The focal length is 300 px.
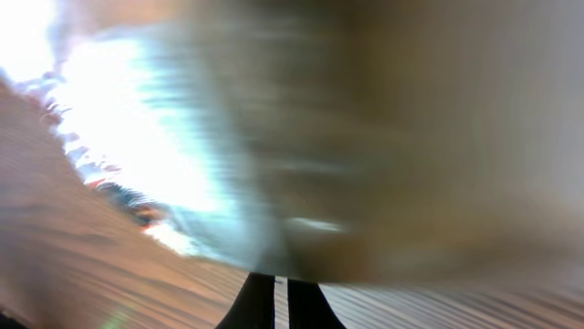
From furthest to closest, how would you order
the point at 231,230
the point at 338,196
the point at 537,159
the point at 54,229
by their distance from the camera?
the point at 54,229, the point at 231,230, the point at 338,196, the point at 537,159

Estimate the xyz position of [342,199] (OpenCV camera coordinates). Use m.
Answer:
(0.016, 0.011, 0.087)

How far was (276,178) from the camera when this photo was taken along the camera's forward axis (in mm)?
94

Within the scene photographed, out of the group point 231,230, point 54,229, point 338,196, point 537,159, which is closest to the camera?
point 537,159

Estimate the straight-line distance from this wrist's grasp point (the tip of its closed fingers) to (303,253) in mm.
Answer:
9

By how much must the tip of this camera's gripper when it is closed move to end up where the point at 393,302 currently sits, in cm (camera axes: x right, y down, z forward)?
(3.3, 0.9, -0.3)

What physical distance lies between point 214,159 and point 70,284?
0.548 feet

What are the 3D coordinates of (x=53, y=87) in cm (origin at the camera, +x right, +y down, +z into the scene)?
(-9.7, -3.1, 12.1)

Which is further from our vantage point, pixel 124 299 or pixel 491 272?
pixel 124 299

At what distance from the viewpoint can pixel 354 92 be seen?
0.073m

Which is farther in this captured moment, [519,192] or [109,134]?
[109,134]

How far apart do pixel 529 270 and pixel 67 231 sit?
0.659ft

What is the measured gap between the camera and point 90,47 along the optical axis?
4.15 inches

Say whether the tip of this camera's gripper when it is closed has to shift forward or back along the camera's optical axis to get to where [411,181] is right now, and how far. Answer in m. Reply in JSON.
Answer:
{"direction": "back", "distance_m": 0.019}

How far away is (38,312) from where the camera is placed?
0.244 metres

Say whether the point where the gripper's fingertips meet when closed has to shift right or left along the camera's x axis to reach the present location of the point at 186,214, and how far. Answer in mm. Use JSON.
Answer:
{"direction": "left", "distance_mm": 40}

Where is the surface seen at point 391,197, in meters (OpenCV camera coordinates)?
(0.027, 0.009, 0.080)

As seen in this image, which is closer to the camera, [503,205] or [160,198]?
[503,205]

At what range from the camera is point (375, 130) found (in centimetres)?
7.5

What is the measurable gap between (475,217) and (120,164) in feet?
0.408

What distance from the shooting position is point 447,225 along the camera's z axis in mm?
77

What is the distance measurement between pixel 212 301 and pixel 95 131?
87mm

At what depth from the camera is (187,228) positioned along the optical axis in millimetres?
118

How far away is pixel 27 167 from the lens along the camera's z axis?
0.487ft

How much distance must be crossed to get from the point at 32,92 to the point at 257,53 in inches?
4.43

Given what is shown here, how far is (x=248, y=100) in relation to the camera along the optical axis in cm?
8.7

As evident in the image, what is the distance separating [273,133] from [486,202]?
0.190ft
